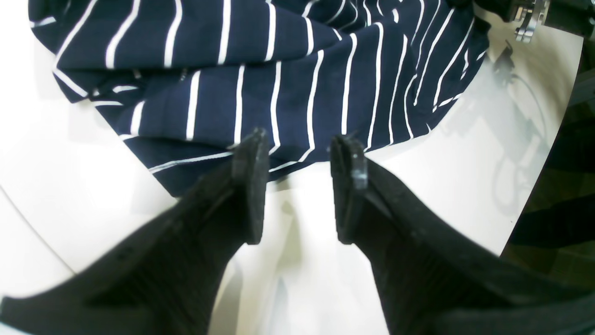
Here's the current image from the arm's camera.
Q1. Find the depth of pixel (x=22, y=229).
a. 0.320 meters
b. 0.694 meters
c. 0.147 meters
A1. c. 0.147 meters

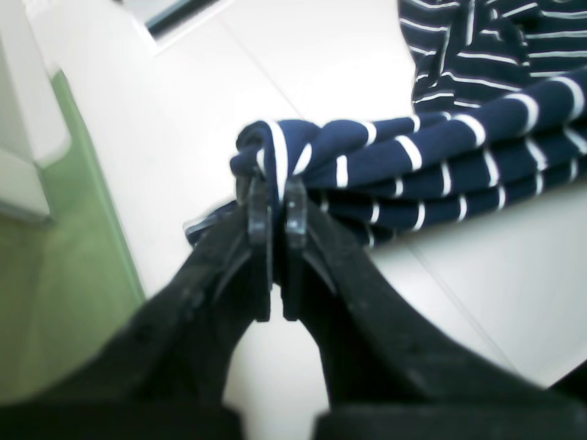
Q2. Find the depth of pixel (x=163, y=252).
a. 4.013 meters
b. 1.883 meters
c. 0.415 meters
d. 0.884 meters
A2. c. 0.415 meters

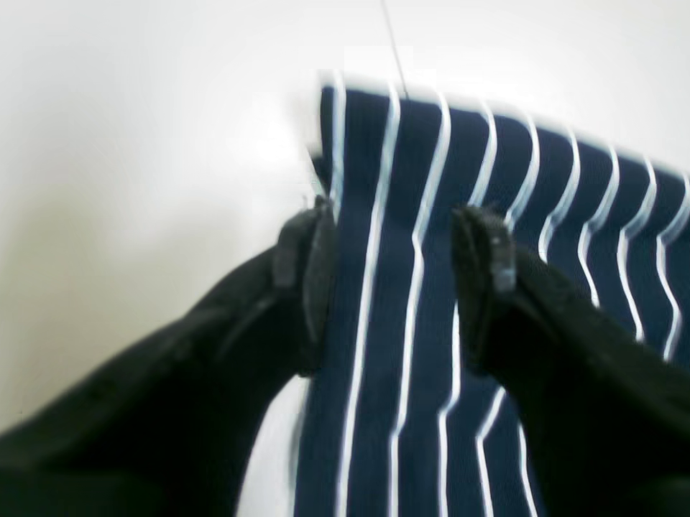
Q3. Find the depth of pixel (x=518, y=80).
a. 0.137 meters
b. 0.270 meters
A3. b. 0.270 meters

